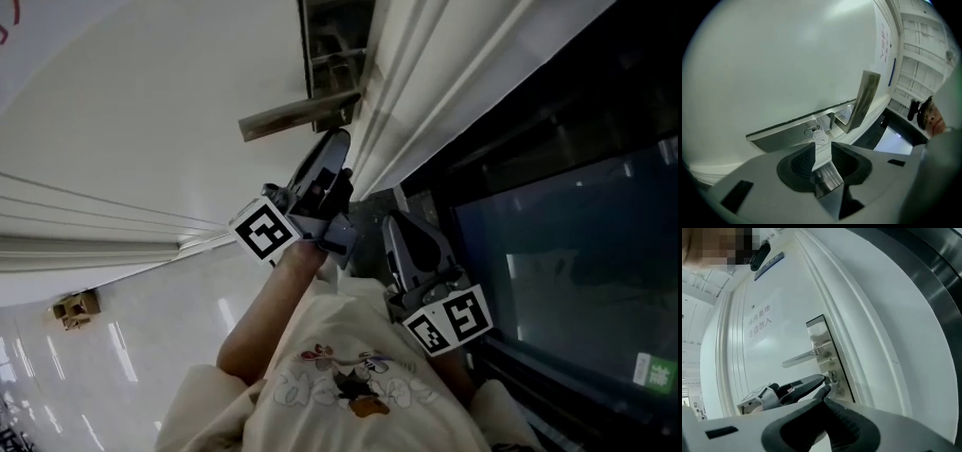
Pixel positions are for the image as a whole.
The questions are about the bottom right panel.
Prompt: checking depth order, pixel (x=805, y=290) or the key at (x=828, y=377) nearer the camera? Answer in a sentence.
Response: In the depth comparison of pixel (x=805, y=290) and the key at (x=828, y=377), the closer one is the key at (x=828, y=377).

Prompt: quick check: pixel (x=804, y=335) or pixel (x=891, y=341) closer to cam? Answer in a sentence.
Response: Between pixel (x=804, y=335) and pixel (x=891, y=341), the one more in the foreground is pixel (x=891, y=341).

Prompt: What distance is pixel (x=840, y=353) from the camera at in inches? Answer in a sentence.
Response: Pixel (x=840, y=353) lies at roughly 10.9 in from the camera.

